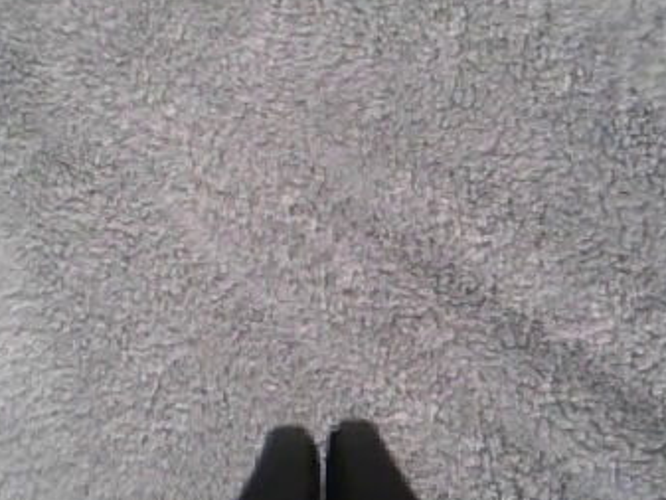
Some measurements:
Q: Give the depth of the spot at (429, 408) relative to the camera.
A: About 22.7 cm.
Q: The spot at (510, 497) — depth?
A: About 22.0 cm.
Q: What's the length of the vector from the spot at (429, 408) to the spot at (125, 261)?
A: About 9.0 cm.
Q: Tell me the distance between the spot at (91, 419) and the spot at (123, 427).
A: About 1.1 cm.
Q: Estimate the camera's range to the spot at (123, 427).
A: About 25.9 cm.
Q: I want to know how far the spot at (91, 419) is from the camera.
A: About 26.4 cm.
